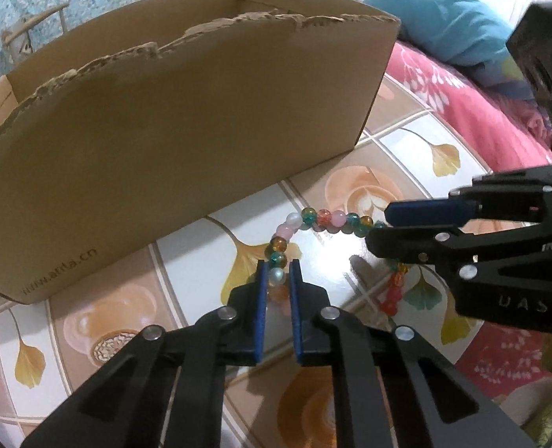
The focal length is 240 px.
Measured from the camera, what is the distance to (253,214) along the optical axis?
15.2cm

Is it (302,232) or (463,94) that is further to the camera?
(463,94)

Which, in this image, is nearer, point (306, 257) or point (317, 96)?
point (317, 96)

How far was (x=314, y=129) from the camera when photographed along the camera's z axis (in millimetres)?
138

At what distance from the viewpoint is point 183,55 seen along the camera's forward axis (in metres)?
0.060

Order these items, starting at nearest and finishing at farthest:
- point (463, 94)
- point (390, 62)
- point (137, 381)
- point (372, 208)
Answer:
point (137, 381), point (372, 208), point (463, 94), point (390, 62)

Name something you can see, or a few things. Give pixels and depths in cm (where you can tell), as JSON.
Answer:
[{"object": "open cardboard box", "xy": [182, 123], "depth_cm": 8.4}, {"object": "teal pillow", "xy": [438, 17]}, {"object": "woven chair", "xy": [25, 26]}]

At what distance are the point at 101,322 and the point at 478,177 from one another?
25.3cm

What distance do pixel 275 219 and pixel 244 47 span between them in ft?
0.334

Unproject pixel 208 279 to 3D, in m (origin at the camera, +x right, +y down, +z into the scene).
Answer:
(-0.037, 0.031, 0.129)

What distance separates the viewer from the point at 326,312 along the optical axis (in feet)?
0.259

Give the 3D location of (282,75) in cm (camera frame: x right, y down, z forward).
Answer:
(0.3, -6.4, 9.1)

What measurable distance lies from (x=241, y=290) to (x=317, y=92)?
0.104 m

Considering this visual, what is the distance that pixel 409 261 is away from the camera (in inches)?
4.06

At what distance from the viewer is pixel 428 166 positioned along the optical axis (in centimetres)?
18.0

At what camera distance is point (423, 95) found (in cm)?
26.2

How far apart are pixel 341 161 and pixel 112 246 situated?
17.1 cm

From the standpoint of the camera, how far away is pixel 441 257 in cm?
8.5
